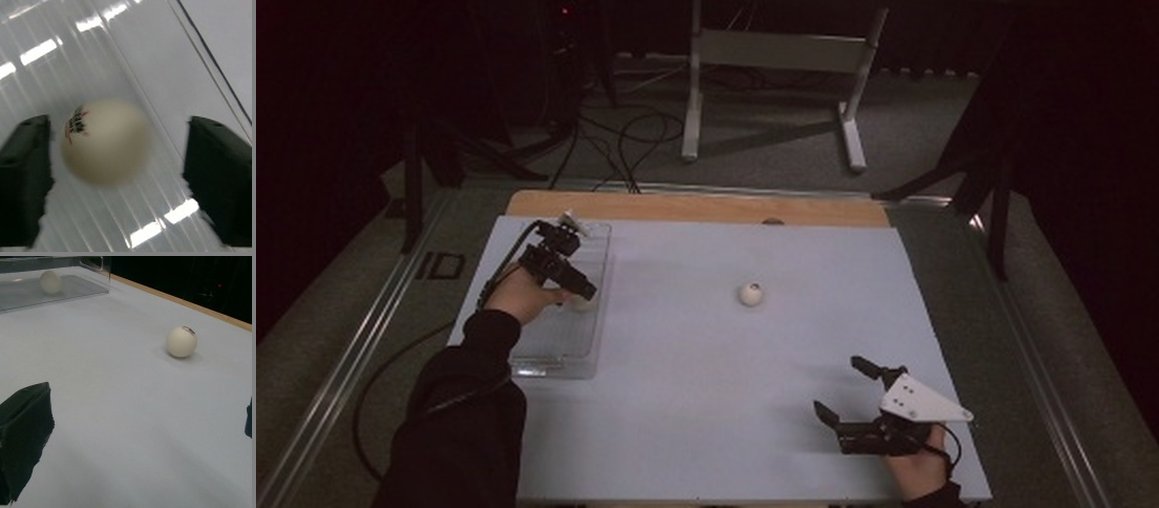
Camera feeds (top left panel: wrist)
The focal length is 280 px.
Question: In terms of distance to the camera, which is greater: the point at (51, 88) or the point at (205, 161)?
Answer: point at (51, 88)

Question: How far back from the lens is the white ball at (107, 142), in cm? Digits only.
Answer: 8.9

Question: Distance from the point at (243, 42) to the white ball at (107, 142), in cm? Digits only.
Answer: 13.0

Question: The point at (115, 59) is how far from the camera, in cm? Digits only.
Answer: 16.7

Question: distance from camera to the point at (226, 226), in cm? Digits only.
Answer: 8.0

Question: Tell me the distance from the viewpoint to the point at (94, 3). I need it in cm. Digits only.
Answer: 16.7

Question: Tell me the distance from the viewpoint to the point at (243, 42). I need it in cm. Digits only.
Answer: 17.9

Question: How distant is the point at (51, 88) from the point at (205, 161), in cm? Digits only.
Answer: 10.3

